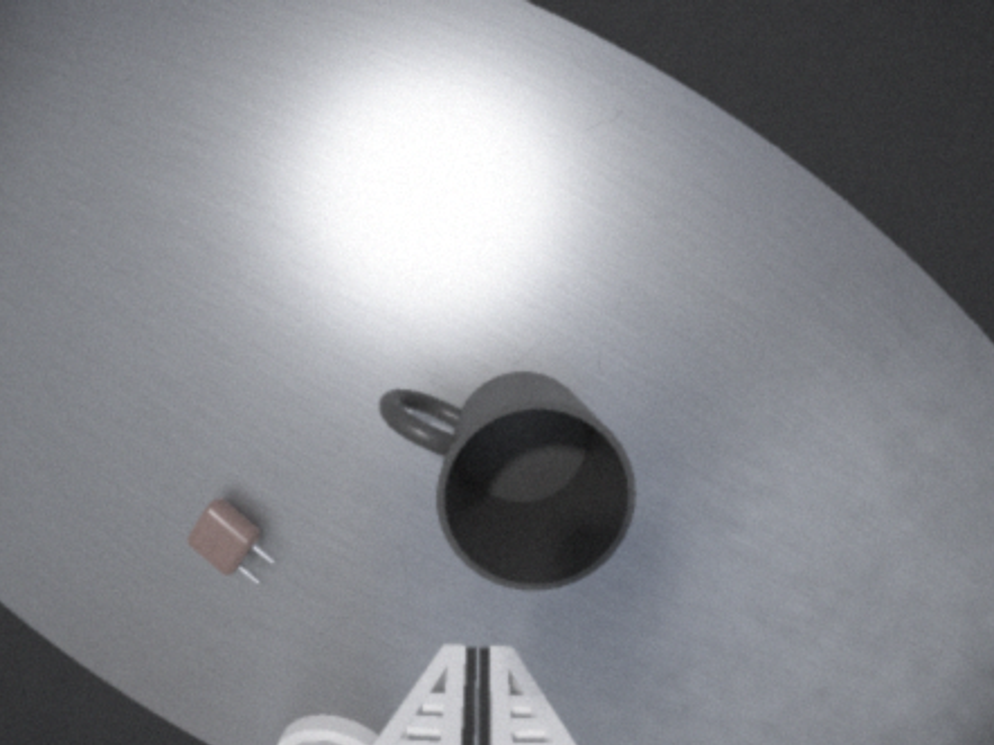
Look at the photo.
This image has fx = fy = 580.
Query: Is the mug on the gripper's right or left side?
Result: right
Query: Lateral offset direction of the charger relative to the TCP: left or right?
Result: left
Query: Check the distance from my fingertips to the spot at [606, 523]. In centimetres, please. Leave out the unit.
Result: 14.2
